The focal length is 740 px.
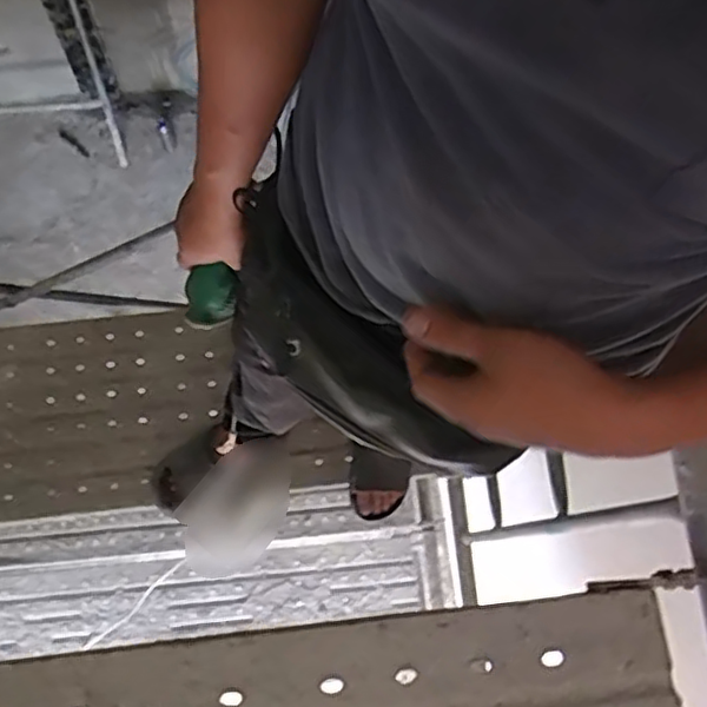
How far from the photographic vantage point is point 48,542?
6.960ft

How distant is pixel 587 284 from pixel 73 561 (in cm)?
203.5

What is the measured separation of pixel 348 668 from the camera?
0.592 meters

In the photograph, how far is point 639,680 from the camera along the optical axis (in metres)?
0.593

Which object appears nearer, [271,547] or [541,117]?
[541,117]

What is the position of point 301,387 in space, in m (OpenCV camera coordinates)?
(-0.043, 0.028, 0.610)

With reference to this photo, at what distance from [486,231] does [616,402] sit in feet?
0.379

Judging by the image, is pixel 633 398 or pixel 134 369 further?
pixel 134 369

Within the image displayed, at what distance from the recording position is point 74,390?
1.445 m

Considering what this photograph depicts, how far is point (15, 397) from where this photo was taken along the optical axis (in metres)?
1.446

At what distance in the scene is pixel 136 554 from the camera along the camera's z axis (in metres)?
2.139

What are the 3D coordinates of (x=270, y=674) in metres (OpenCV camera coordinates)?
(-0.066, 0.256, 0.589)

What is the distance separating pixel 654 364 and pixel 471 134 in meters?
0.313

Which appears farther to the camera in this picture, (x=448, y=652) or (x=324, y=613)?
(x=324, y=613)

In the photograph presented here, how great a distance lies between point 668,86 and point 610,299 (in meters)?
0.178

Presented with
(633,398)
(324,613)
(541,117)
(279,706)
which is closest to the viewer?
(541,117)

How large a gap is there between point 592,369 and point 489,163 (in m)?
0.129

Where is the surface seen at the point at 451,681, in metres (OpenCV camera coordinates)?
(0.078, 0.261, 0.588)

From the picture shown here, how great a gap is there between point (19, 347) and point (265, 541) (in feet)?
3.279

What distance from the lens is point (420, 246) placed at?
43.7 centimetres

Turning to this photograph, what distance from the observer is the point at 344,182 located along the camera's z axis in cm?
45.7

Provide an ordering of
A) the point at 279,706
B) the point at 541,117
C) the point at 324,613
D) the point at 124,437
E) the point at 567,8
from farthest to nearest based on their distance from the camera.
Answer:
the point at 324,613, the point at 124,437, the point at 279,706, the point at 541,117, the point at 567,8

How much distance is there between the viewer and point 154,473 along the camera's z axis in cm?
138.9
